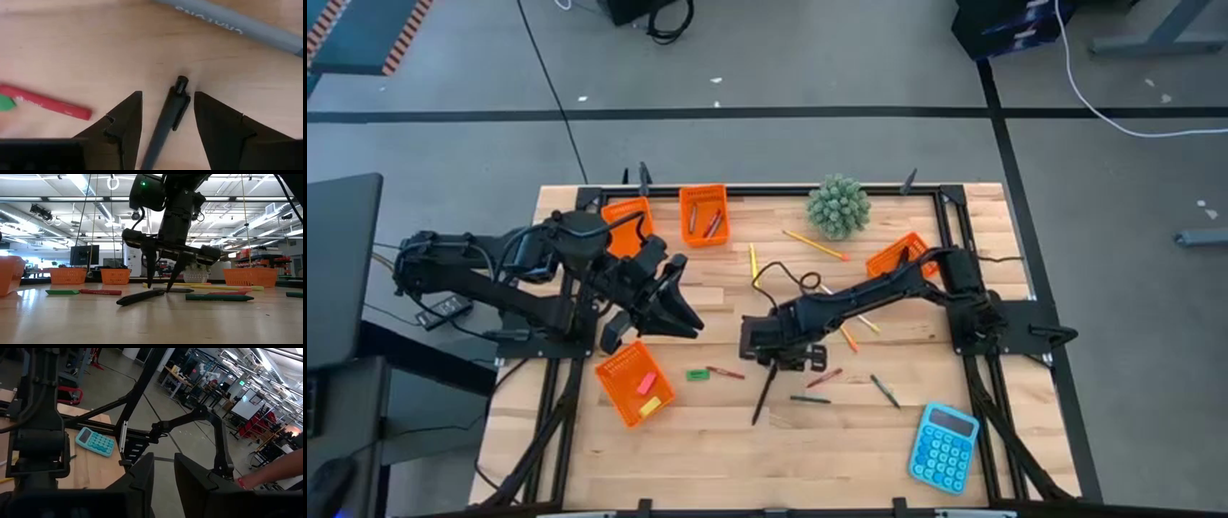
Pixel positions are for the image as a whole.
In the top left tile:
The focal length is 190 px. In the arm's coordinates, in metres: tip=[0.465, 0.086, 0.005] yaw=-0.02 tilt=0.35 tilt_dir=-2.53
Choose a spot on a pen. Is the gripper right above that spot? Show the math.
Pen: at (166, 126)
Spot straight below the gripper: (171, 95)
Error right in the image ≈ -0.002 m
Error up in the image ≈ -0.023 m
Image right, in the arm's axes = (cos(yaw), sin(yaw)) = (cos(-0.02), sin(-0.02)) = (1.000, -0.020)
Image up, in the arm's axes = (-sin(yaw), cos(yaw)) = (0.020, 1.000)
Move = error right × image right + error up × image up = -0.002 × (1.000, -0.020) + (-0.023) × (0.020, 1.000) = (-0.002, -0.023) m
New position = tip + move = (0.465, 0.086) + (-0.002, -0.023) = (0.463, 0.063) m
Length of the move = √((-0.002)² + (-0.023)²) = 0.023 m
Lined up (within 0.02 m)? 0.023 ≥ 0.02, so no
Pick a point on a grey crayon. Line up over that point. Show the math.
Grey crayon: at (233, 15)
Spot straight below the gripper: (171, 95)
Error right in the image ≈ 0.024 m
Error up in the image ≈ 0.050 m
Image right, in the arm's axes = (cos(yaw), sin(yaw)) = (cos(-0.02), sin(-0.02)) = (1.000, -0.020)
Image up, in the arm's axes = (-sin(yaw), cos(yaw)) = (0.020, 1.000)
Move = error right × image right + error up × image up = 0.024 × (1.000, -0.020) + 0.050 × (0.020, 1.000) = (0.025, 0.050) m
New position = tip + move = (0.465, 0.086) + (0.025, 0.050) = (0.490, 0.136) m
Length of the move = √(0.025² + 0.050²) = 0.056 m
Already lined up (within 0.02 m)? 0.056 ≥ 0.02, so no
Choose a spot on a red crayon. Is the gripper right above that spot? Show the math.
Red crayon: at (44, 101)
Spot straight below the gripper: (171, 95)
Error right in the image ≈ -0.097 m
Error up in the image ≈ -0.026 m
Image right, in the arm's axes = (cos(yaw), sin(yaw)) = (cos(-0.02), sin(-0.02)) = (1.000, -0.020)
Image up, in the arm's axes = (-sin(yaw), cos(yaw)) = (0.020, 1.000)
Move = error right × image right + error up × image up = -0.097 × (1.000, -0.020) + (-0.026) × (0.020, 1.000) = (-0.098, -0.024) m
New position = tip + move = (0.465, 0.086) + (-0.098, -0.024) = (0.367, 0.062) m
Length of the move = √((-0.098)² + (-0.024)²) = 0.101 m
Lined up (within 0.02 m)? 0.101 ≥ 0.02, so no
